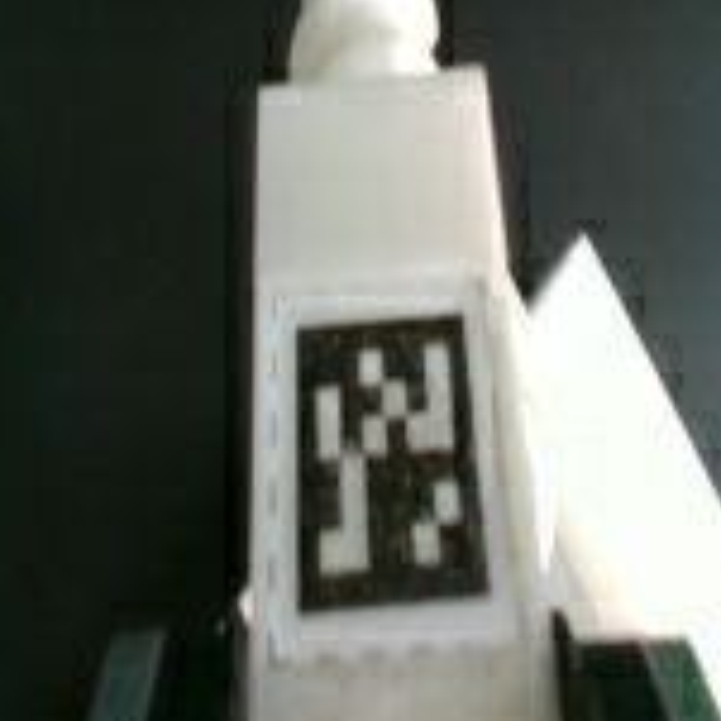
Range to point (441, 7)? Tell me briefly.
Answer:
From where the picture was taken, point (441, 7) is about 22.6 centimetres away.
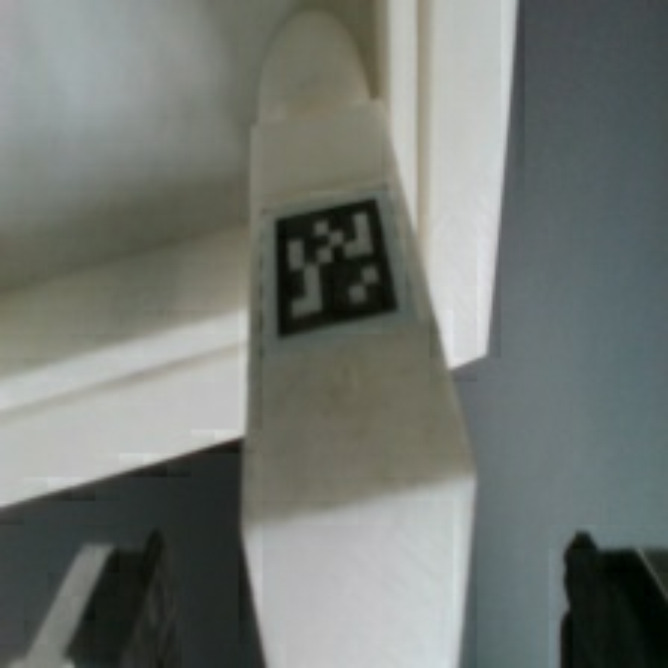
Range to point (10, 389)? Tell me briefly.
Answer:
From where the picture was taken, point (10, 389) is about 13.9 centimetres away.
